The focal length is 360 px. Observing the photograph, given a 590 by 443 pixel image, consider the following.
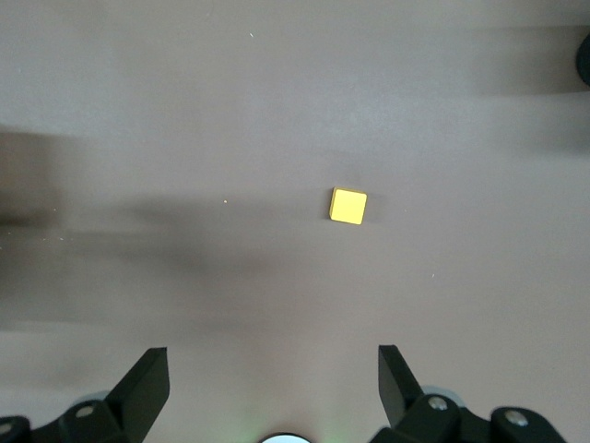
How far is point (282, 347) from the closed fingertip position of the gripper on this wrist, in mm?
541

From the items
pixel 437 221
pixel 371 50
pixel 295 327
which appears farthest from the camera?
pixel 295 327

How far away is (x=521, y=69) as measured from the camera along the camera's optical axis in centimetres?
56.0

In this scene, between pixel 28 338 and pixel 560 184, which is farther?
pixel 28 338

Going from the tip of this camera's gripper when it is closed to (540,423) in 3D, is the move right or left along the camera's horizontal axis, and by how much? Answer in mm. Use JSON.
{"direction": "right", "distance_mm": 76}

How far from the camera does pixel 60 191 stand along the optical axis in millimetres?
634

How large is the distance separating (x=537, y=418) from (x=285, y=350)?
0.62 meters

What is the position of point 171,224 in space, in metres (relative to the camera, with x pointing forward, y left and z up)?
(0.637, 0.226, -0.003)

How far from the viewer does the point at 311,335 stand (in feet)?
2.19

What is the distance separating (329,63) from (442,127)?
0.699ft

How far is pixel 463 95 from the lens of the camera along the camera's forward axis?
57.2 centimetres

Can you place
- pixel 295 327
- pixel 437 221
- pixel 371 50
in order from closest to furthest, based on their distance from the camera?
pixel 371 50
pixel 437 221
pixel 295 327

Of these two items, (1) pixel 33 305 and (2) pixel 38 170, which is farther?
(1) pixel 33 305

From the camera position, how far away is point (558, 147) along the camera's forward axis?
1.903 ft

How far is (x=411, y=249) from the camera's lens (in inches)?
24.64

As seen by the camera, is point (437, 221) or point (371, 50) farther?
point (437, 221)

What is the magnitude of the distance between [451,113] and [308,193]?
0.27m

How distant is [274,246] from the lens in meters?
0.64

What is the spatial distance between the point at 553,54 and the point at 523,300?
0.41m

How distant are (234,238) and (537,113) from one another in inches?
21.45

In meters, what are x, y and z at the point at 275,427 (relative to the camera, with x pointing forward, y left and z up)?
(0.712, 0.044, -0.411)

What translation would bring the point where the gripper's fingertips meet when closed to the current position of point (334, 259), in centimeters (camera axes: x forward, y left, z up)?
(47.3, -7.6, -0.6)

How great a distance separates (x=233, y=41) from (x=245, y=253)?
1.159ft

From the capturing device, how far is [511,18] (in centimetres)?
54.7

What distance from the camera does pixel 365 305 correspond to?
651 millimetres

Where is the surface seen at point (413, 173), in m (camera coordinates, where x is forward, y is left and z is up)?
(0.601, -0.196, 0.083)

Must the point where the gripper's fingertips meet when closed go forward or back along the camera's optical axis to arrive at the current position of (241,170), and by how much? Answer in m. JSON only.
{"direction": "forward", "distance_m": 0.449}
